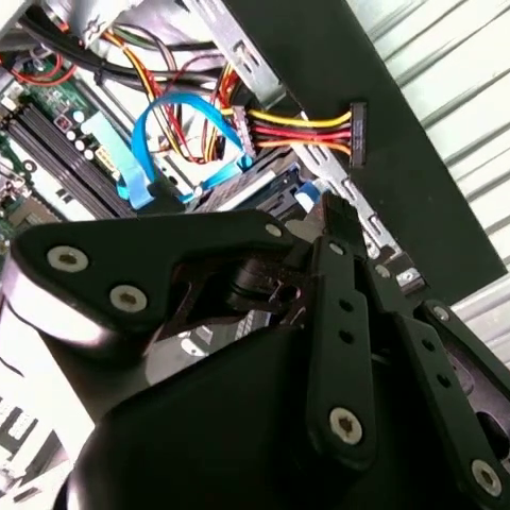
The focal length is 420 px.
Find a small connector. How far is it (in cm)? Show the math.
Position in the image: (357, 122)
Opposite edges: (357, 167), (359, 102)
Span in pixels = sqrt((359 - 357)^2 + (167 - 102)^2) = 65 px
Physical span ≈ 2.4 cm
Depth = focal length * physical span / span in pixels = 420 * 2.4 / 65 = 15.5 cm
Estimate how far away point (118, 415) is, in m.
0.06
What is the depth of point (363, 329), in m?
0.09
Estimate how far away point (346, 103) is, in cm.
16.9
